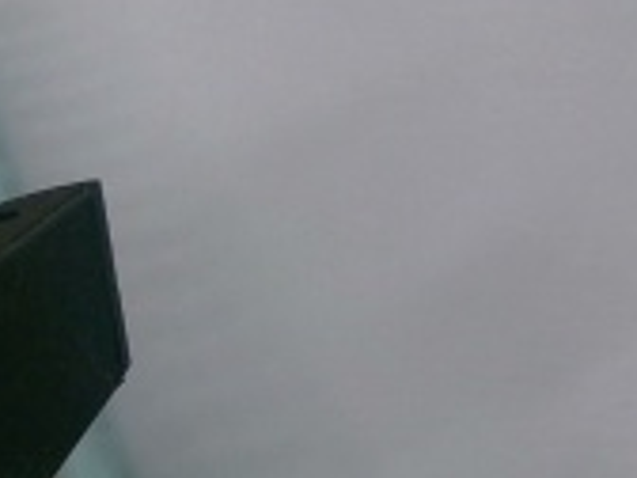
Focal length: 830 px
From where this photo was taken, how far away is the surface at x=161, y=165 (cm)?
27.2 centimeters
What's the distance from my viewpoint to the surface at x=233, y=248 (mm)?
253 millimeters
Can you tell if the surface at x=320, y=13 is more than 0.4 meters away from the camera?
no
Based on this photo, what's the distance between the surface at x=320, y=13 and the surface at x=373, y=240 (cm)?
10.0 centimeters
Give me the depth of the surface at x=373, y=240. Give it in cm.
25.0 centimeters
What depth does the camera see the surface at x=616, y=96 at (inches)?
10.7 inches
